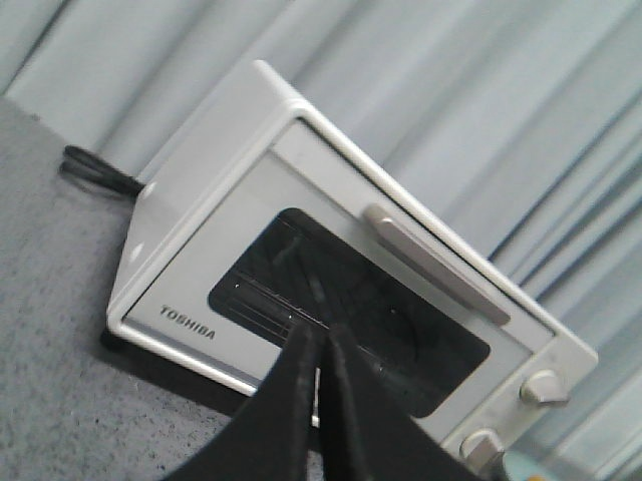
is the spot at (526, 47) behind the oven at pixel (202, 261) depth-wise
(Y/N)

Y

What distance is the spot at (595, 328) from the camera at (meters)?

Its depth is about 0.861 meters.

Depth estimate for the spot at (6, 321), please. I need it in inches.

Around 11.6 inches.

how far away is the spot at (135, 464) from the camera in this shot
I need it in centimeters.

Somewhere near 27.5 centimeters.

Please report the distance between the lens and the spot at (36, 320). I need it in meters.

About 0.312 meters from the camera.

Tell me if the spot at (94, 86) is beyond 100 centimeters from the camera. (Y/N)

N

